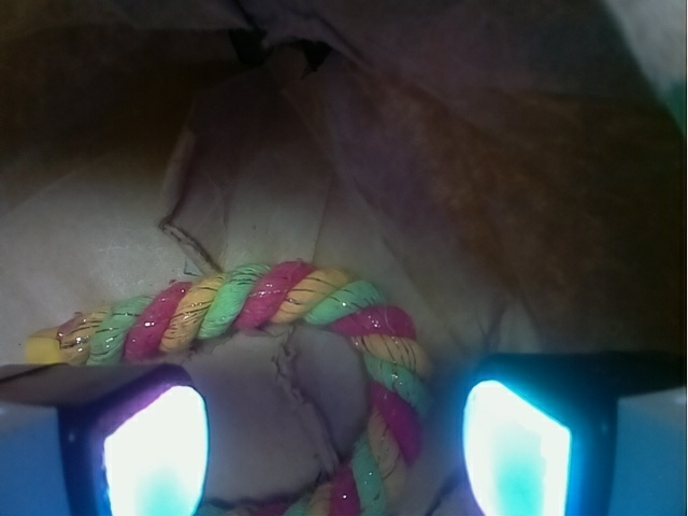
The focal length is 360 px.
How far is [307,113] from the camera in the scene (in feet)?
0.382

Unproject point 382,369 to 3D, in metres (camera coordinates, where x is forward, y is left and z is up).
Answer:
(0.102, -0.016, -0.031)

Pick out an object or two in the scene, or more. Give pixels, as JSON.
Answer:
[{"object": "rope", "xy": [269, 296]}]

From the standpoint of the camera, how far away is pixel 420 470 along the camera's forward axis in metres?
0.109

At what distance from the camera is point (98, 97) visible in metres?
0.102

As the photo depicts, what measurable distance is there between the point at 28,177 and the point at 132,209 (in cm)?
3.4

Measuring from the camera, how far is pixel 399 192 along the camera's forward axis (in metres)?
0.117

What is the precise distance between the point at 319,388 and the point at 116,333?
0.061m

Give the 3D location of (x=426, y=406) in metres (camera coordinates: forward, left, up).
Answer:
(0.105, -0.030, -0.043)

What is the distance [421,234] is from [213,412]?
86mm

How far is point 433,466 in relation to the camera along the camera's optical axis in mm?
110

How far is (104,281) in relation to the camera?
10.4 centimetres

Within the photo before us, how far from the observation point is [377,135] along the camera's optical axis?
0.374 feet

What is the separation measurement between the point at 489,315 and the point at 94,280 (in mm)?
125

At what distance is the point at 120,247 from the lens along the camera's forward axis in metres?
0.106
